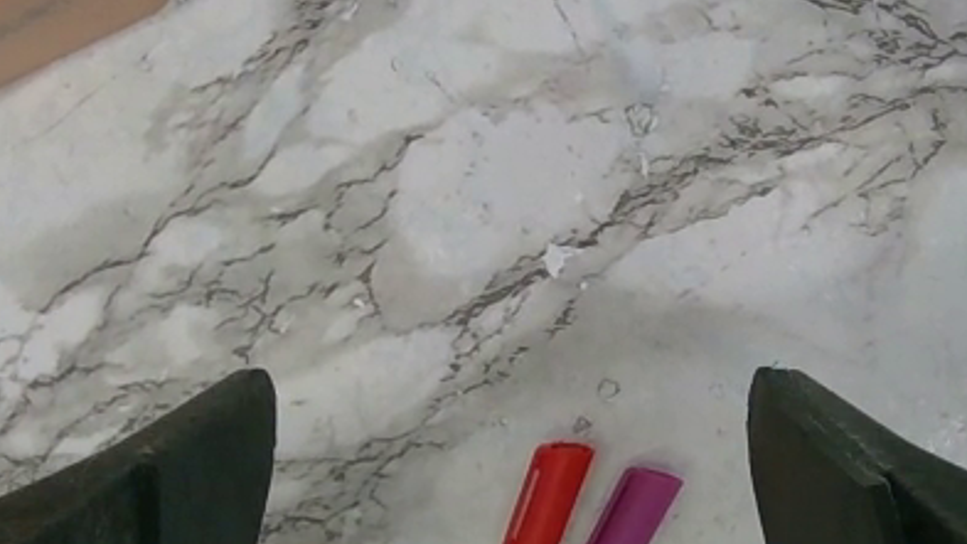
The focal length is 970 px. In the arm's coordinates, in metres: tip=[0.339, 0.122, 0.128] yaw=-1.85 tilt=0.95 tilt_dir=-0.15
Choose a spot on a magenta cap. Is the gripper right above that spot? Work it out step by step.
Magenta cap: at (640, 498)
Spot straight below the gripper: (595, 363)
Gap right in the image ≈ 0.013 m
Gap up in the image ≈ -0.035 m
Image right, in the arm's axes = (cos(yaw), sin(yaw)) = (cos(-1.85), sin(-1.85)) = (-0.276, -0.961)
Image up, in the arm's axes = (-sin(yaw), cos(yaw)) = (0.961, -0.276)
Move = gap right × image right + gap up × image up = 0.013 × (-0.276, -0.961) + (-0.035) × (0.961, -0.276) = (-0.037, -0.003) m
Target = tip + move = (0.339, 0.122) + (-0.037, -0.003) = (0.302, 0.119) m
Distance to move = √((-0.037)² + (-0.003)²) = 0.037 m
Lined up (within 0.02 m)? 0.037 ≥ 0.02, so no
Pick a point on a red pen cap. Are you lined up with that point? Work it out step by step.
Red pen cap: at (559, 464)
Spot straight below the gripper: (595, 363)
Gap right in the image ≈ -0.008 m
Gap up in the image ≈ -0.026 m
Image right, in the arm's axes = (cos(yaw), sin(yaw)) = (cos(-1.85), sin(-1.85)) = (-0.276, -0.961)
Image up, in the arm's axes = (-sin(yaw), cos(yaw)) = (0.961, -0.276)
Move = gap right × image right + gap up × image up = -0.008 × (-0.276, -0.961) + (-0.026) × (0.961, -0.276) = (-0.023, 0.015) m
Target = tip + move = (0.339, 0.122) + (-0.023, 0.015) = (0.316, 0.137) m
Distance to move = √((-0.023)² + 0.015²) = 0.027 m
Lined up (within 0.02 m)? 0.027 ≥ 0.02, so no
